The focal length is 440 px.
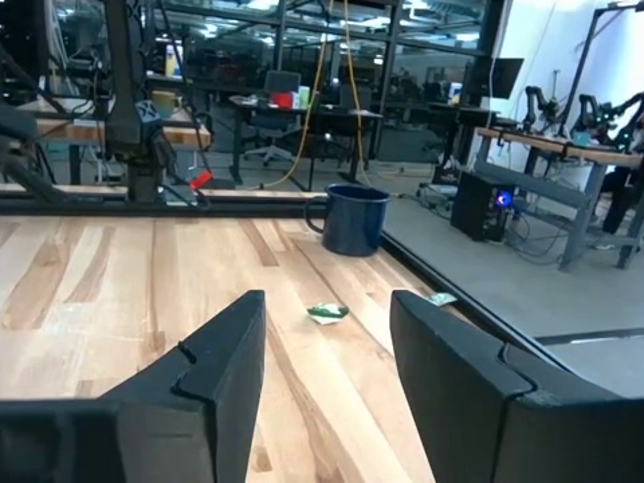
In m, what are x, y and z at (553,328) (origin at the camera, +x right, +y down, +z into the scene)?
(1.162, 0.435, 2.258)

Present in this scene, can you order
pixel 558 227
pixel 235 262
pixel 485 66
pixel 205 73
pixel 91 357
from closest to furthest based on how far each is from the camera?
1. pixel 91 357
2. pixel 235 262
3. pixel 558 227
4. pixel 485 66
5. pixel 205 73

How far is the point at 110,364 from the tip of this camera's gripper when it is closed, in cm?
32.0

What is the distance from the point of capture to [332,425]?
0.333m

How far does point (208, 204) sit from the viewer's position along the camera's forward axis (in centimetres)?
74.5

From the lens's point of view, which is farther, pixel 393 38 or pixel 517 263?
pixel 393 38

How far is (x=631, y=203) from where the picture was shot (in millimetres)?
3165

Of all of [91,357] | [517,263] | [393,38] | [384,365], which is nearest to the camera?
[91,357]

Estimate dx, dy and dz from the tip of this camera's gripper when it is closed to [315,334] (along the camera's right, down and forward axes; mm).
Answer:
(-11, 77, 338)

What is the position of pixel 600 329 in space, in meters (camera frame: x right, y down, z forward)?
(1.424, 0.450, 2.308)

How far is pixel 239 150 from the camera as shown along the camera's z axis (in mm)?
4112

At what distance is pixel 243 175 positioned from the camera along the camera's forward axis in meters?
4.101

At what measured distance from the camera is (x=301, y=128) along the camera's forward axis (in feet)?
13.840

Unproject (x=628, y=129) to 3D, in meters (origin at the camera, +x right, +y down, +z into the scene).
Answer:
(2.084, -0.764, 3.070)

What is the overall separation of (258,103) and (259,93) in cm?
41.8

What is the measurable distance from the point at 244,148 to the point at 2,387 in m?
4.228

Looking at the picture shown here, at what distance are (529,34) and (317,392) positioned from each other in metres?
4.960

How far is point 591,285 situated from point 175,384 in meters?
3.280

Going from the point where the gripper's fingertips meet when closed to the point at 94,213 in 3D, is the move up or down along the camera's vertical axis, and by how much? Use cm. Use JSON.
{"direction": "up", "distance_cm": 6.2}

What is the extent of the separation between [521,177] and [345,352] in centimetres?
337.6

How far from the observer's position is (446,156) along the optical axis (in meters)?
4.533

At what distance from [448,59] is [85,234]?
475.3 cm

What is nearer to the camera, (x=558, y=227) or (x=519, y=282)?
(x=519, y=282)

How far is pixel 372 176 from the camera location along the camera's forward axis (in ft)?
16.088

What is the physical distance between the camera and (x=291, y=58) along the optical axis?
412.0 cm

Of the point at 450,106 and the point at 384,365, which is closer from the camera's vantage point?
the point at 384,365

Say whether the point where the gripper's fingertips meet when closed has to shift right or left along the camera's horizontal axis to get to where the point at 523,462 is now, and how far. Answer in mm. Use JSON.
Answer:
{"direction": "right", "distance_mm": 23}
